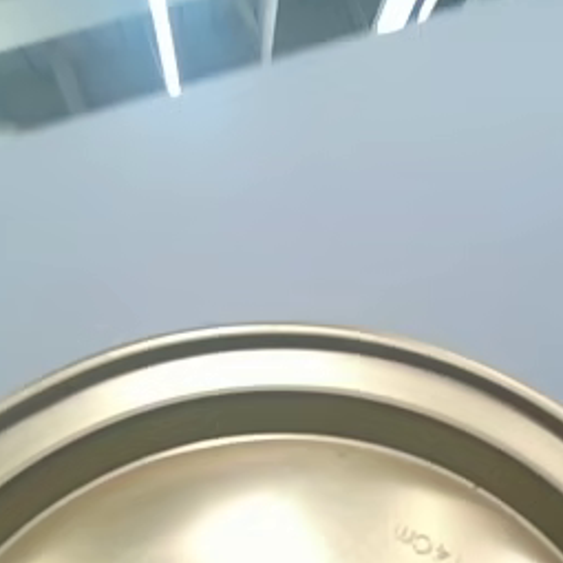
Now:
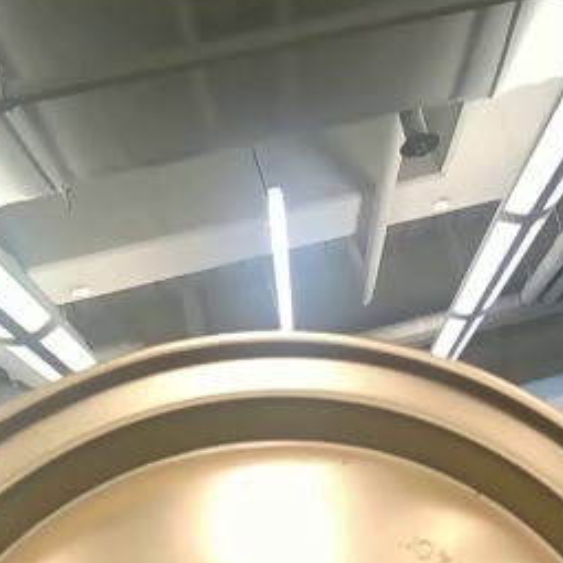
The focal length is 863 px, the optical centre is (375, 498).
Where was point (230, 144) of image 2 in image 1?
out of view
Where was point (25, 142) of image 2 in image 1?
out of view
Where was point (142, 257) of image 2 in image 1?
out of view
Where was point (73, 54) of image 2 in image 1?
out of view
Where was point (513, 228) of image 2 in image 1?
out of view
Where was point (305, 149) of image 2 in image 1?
out of view
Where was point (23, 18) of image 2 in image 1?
out of view
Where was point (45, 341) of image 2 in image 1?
out of view
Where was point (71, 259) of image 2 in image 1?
out of view
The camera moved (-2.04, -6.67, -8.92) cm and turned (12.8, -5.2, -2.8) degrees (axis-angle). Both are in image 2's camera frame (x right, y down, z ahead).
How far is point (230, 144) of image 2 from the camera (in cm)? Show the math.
In image 1: out of view, so can't triangulate
Estimated depth ≈ 249.8 cm
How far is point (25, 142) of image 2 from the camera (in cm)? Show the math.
In image 1: out of view, so can't triangulate
Estimated depth ≈ 220.7 cm
